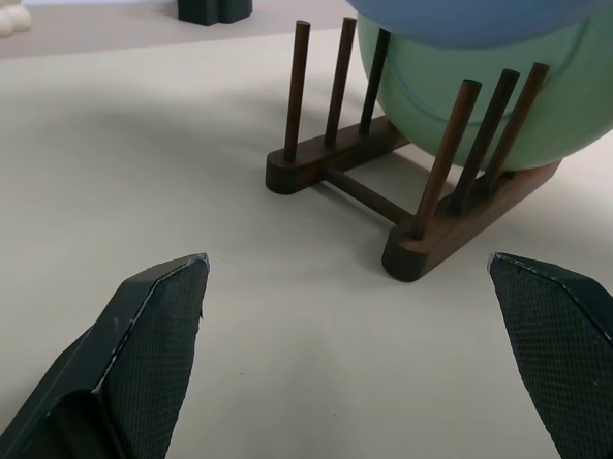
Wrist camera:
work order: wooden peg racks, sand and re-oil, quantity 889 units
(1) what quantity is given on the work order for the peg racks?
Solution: the work order gives a quantity of 889 units.
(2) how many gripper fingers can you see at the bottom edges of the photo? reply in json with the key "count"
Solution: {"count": 2}
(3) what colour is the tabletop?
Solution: the tabletop is a cream or off-white colour.
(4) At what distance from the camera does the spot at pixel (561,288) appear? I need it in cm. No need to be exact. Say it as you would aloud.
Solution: seven centimetres
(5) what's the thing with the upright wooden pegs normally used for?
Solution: it's normally used for holding plates or other dishes upright, for drying or storage.
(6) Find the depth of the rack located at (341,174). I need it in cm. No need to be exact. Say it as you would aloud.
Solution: twenty-six centimetres
